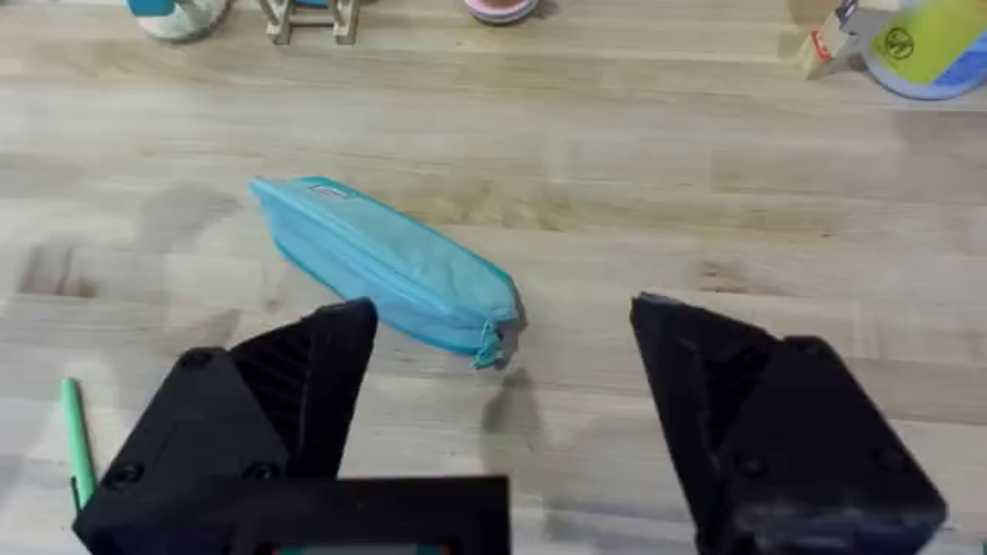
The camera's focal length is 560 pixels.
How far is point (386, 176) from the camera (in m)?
0.520
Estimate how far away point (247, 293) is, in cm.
49.5
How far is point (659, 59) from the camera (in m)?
0.537
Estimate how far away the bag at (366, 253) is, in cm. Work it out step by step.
Physical size ~ 20.6 cm
Edge pixels: (257, 197), (501, 323)
Size in pixels = sqrt((501 - 257)**2 + (323 - 197)**2) = 275 px
Depth = focal length * physical size / size in pixels = 560 * 20.6 / 275 = 41.9 cm
